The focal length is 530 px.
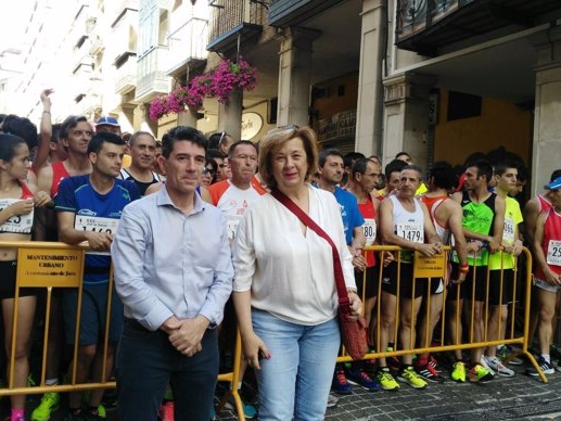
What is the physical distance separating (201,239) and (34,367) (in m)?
2.62

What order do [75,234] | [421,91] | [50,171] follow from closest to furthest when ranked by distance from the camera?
[75,234] → [50,171] → [421,91]

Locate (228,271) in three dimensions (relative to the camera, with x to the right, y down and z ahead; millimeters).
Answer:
(-271, 317, 2756)

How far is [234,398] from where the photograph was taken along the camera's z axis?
12.7 feet

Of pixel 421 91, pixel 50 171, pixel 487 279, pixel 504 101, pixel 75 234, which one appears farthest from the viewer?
pixel 504 101

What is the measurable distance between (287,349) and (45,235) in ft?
7.38

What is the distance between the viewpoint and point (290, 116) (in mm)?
12946

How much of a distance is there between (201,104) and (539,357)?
12204 mm

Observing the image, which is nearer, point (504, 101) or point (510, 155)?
point (510, 155)

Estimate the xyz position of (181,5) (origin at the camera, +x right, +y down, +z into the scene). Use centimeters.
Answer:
(-359, -743, 1925)

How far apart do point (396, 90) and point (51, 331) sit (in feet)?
27.0

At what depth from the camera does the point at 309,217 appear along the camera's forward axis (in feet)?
8.95

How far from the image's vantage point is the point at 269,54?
49.6ft

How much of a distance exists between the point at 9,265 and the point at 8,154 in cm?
75

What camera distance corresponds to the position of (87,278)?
3.61m

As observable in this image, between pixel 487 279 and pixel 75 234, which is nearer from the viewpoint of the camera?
pixel 75 234

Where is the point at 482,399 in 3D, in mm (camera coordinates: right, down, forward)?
(1748, 1644, 4722)

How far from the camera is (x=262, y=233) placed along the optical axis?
2.66 metres

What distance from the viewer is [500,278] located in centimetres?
555

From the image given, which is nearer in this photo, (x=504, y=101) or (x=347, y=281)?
(x=347, y=281)

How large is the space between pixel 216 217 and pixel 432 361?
3.39 meters

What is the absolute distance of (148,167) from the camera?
4531 millimetres

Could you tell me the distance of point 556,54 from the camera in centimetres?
771
